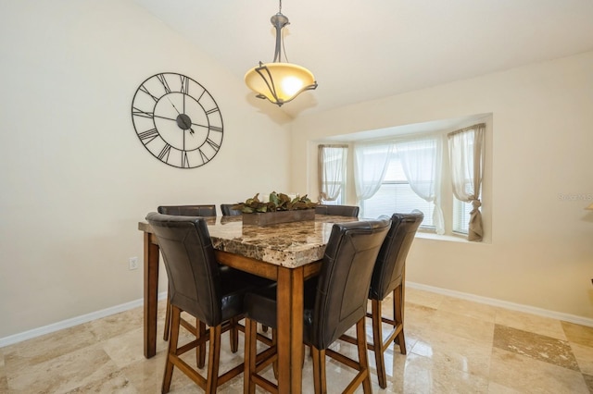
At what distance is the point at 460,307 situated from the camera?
264 cm

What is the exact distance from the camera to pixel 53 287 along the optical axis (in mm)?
2213

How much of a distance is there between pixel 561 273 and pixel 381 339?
2.05 metres

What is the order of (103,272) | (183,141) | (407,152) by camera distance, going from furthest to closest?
(407,152), (183,141), (103,272)

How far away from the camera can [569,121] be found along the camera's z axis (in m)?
2.32

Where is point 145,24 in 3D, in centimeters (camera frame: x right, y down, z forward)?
(-155, -178, 273)

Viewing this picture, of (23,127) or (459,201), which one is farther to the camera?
(459,201)

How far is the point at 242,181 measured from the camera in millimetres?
3639

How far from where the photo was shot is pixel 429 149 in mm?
3551

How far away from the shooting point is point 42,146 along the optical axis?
84.1 inches

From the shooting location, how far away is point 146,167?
2.73m

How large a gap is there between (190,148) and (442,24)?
275 cm

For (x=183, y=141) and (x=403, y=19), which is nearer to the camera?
(x=403, y=19)

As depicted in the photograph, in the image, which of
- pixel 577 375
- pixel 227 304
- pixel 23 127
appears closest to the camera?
pixel 227 304

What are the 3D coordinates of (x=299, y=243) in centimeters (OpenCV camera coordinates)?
(1, 19, 109)

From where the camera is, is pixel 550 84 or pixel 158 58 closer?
pixel 550 84

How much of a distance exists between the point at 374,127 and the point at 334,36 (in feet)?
4.11

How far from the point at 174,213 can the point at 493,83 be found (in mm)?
3254

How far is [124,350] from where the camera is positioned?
76.0 inches

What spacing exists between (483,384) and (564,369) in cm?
62

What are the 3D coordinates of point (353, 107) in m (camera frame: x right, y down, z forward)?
(0.78, -1.23, 3.65)

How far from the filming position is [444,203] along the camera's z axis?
3498 mm

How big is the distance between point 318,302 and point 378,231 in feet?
1.26
